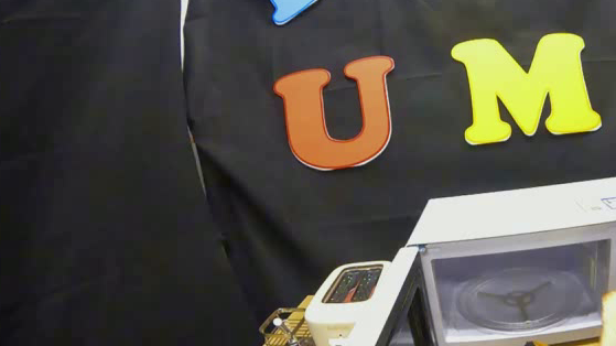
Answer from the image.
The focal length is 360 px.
Find the toaster. Give the pixel, then the depth in centimetres. Answer: x=348, y=295, 48.6 cm
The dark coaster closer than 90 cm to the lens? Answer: I can't find the dark coaster in this picture.
The point at x=244, y=211 and the point at x=571, y=65: distance? Answer in a sentence. Answer: It comes to 91.1 cm.
